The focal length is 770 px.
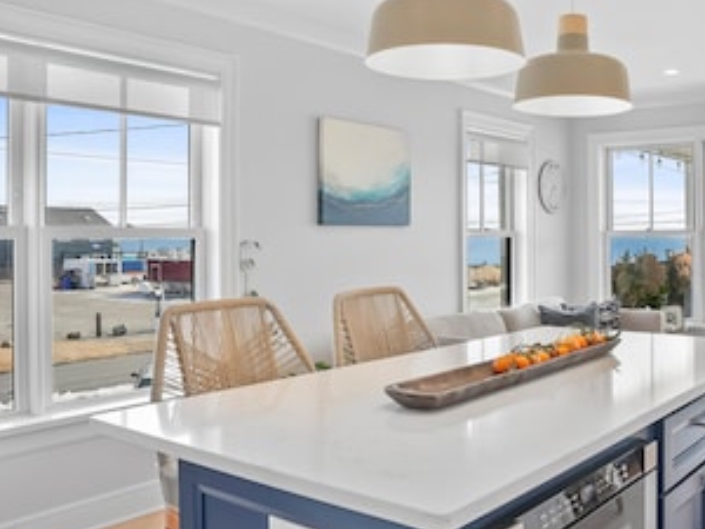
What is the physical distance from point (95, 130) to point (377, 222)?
176 centimetres

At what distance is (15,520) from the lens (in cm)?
352

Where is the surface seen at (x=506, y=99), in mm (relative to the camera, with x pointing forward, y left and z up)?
(6029, -1242, 1328)

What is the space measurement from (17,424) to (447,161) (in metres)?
3.14

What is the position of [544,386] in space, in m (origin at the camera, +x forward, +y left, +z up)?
(2.05, -0.52, -0.33)

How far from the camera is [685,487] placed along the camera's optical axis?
186 centimetres

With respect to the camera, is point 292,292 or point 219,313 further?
point 292,292

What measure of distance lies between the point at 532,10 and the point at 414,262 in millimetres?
1908

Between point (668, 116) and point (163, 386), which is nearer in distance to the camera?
point (163, 386)

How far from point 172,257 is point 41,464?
109 centimetres

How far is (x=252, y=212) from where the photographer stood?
427 centimetres

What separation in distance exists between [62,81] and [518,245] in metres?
3.86

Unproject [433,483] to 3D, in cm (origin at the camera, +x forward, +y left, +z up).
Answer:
(128, -14, -36)

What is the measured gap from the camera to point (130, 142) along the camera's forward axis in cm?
392

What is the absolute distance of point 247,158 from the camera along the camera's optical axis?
425 centimetres

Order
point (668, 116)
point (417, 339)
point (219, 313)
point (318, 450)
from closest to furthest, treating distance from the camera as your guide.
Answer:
1. point (318, 450)
2. point (219, 313)
3. point (417, 339)
4. point (668, 116)

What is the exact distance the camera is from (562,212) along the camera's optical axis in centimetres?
679

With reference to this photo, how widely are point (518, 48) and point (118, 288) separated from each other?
8.66 ft

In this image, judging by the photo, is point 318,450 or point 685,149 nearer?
point 318,450

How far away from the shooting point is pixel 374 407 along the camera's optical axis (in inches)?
74.4

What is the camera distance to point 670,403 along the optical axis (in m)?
1.74

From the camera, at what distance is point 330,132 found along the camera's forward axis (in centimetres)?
461

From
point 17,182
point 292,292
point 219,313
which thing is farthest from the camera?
point 292,292
